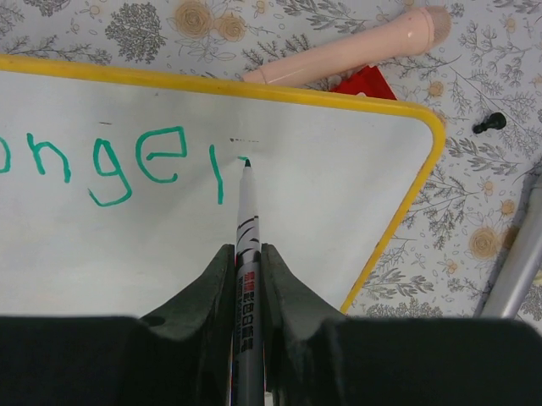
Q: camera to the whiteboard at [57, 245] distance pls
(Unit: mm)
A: about 235 millimetres
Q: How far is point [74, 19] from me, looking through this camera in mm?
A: about 353 millimetres
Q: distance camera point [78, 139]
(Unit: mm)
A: about 182 millimetres
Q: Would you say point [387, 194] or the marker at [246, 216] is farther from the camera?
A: point [387, 194]
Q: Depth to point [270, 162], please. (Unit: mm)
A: about 201 millimetres
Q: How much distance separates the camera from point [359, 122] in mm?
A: about 188 millimetres
